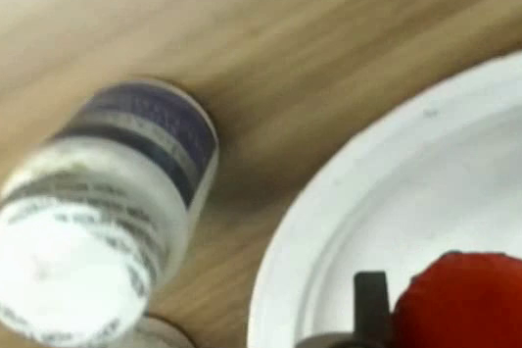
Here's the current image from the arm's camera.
Any idea how wide the bottle located at column 84, row 234 is? I need it in millimetres. Number only. 44
What's the range from the camera to the bottle located at column 84, row 234? I need it in millimetres. Number only. 154
